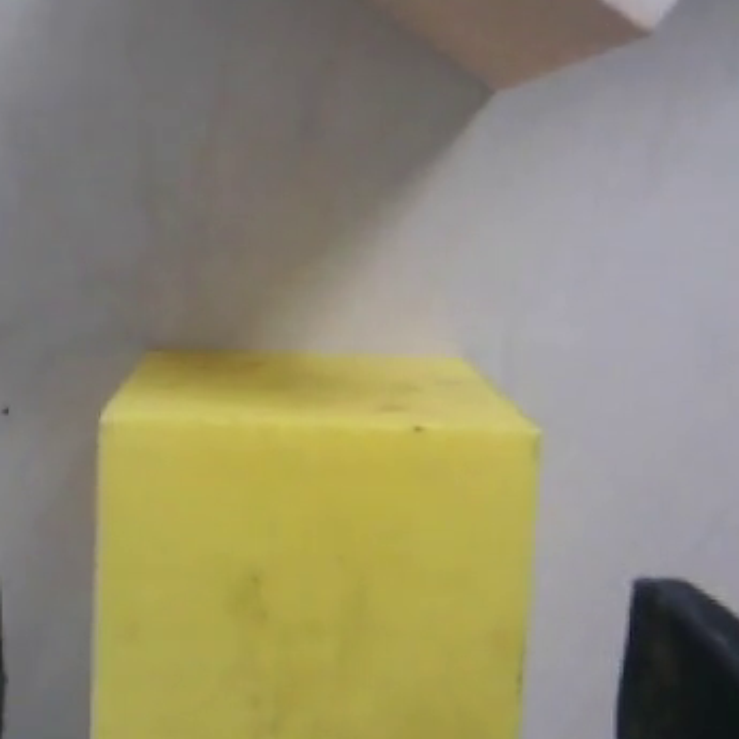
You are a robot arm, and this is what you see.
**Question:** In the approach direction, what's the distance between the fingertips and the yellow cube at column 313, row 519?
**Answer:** About 0.8 inches, forward only.

